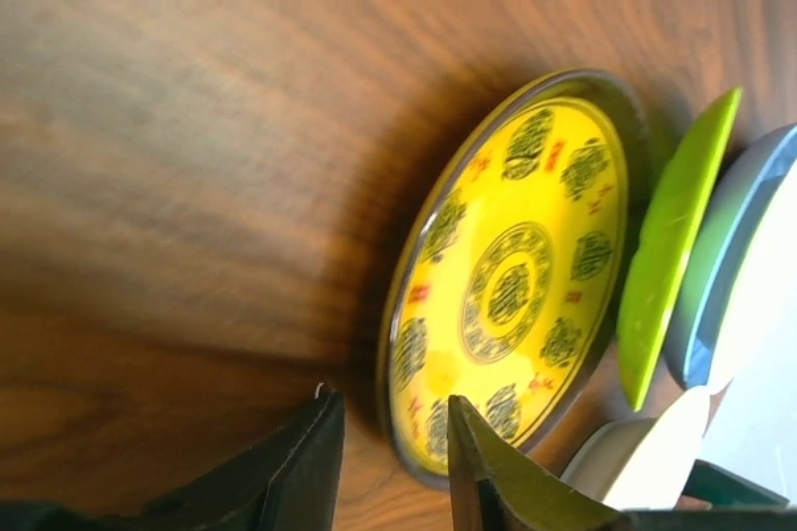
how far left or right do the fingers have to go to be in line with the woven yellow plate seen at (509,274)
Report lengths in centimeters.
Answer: Right: 4.0 centimeters.
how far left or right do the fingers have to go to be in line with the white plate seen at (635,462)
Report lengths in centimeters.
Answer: Right: 12.1 centimeters.
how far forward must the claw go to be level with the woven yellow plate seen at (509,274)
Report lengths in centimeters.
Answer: Roughly 5.4 centimeters.
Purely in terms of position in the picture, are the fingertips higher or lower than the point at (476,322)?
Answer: Lower.
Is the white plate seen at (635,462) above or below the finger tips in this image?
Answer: Below.
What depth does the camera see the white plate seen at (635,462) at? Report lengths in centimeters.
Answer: Roughly 27.1 centimeters.
